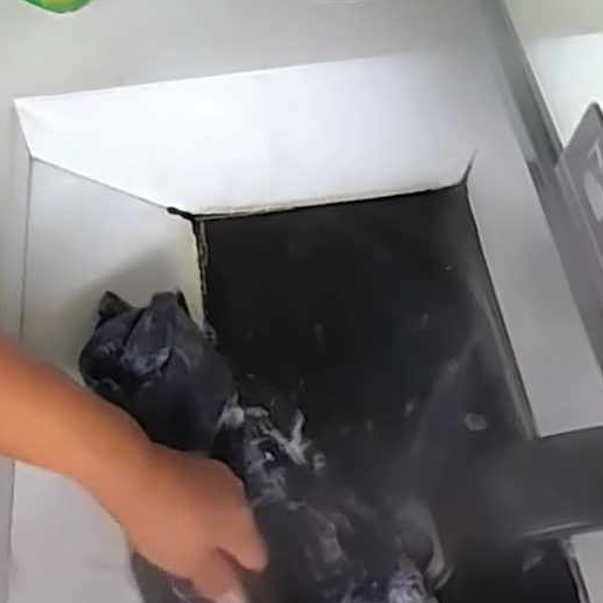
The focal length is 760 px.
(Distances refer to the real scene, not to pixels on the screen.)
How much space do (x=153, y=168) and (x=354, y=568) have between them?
358 millimetres

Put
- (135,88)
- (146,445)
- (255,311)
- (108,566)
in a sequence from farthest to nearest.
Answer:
(255,311) → (135,88) → (108,566) → (146,445)

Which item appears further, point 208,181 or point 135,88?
point 208,181

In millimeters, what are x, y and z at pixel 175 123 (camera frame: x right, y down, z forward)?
(-111, -156, 640)

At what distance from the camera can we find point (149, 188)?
67.3 cm

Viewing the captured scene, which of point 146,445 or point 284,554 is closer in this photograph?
point 146,445

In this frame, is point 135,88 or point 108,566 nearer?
point 108,566

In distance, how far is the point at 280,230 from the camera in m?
0.708

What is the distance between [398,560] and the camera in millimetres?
596

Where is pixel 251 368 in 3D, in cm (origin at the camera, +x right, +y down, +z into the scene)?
(-4.4, 5.3, 65.6)

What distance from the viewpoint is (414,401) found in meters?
0.644

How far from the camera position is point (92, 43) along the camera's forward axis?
0.626m

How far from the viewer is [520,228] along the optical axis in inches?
26.38

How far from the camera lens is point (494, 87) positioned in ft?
2.108

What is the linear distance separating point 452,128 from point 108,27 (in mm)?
321

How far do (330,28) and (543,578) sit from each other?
45.3cm

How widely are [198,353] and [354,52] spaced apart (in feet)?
0.922

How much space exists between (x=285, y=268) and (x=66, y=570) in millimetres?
299

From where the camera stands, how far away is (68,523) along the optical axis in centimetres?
54.0

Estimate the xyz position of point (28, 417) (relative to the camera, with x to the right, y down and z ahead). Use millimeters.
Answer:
(-155, 63, 435)

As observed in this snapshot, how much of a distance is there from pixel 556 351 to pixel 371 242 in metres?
0.178

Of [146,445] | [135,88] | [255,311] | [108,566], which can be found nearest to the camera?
[146,445]

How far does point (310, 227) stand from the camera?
709 mm
